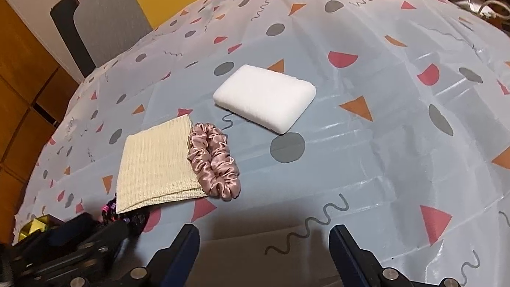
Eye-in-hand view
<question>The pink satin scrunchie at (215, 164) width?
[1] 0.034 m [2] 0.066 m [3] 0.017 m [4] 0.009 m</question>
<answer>1</answer>
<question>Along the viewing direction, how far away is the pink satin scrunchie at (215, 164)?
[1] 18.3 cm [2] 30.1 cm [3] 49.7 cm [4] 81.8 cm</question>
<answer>1</answer>
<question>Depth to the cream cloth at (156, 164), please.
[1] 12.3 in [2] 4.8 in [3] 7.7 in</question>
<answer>3</answer>
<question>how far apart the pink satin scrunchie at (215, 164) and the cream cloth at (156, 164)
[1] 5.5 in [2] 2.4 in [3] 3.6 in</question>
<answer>2</answer>
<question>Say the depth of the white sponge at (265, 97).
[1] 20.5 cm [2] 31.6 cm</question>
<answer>1</answer>
